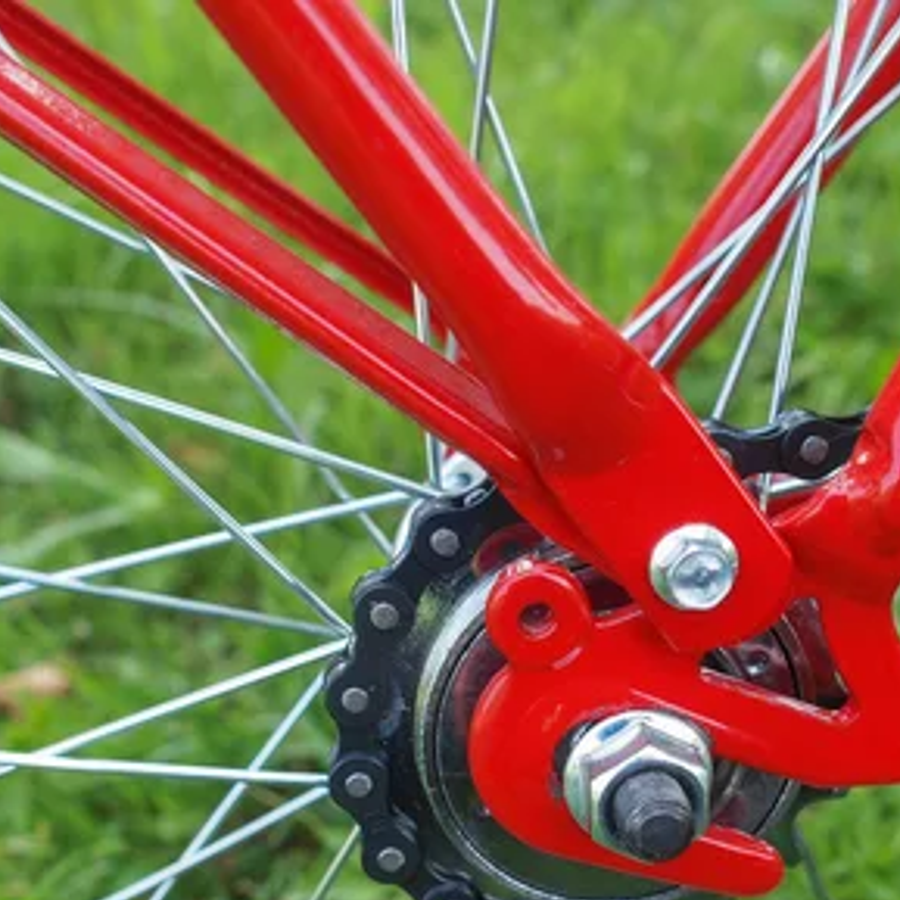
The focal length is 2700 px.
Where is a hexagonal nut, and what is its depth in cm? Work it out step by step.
Location: (633, 758)
Edge pixels: (565, 789), (711, 745)
Size in the image = √((711 − 565)² + (789 − 745)²) = 152 px
Physical size ≈ 2.2 cm
Distance from the camera = focal length × physical size / size in the image = 2700 × 2.2 / 152 = 39.1 cm
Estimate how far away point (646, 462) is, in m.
0.38
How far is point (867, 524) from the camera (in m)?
0.38
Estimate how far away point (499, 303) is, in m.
0.36
